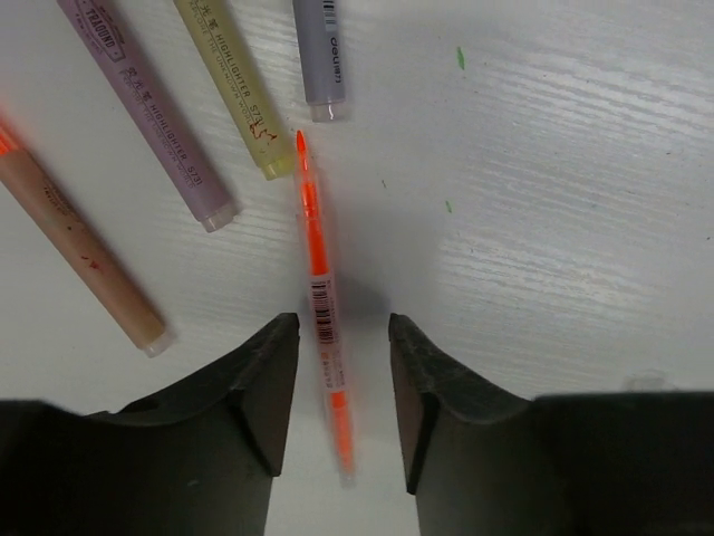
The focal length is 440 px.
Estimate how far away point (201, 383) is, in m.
0.087
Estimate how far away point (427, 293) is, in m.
0.153
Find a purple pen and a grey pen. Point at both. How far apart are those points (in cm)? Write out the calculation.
Purple pen: at (117, 55), depth ~ 11.9 cm
Grey pen: at (314, 49), depth ~ 11.6 cm
Difference across the image ~ 5.4 cm
Depth difference = 11.9 - 11.6 = 0.3 cm
Straight-line distance = sqrt(difference across the image**2 + depth difference**2) = sqrt(5.4**2 + 0.3**2) = 5.4 cm
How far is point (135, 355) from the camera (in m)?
0.170
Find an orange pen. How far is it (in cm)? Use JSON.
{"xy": [324, 296], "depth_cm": 15.0}
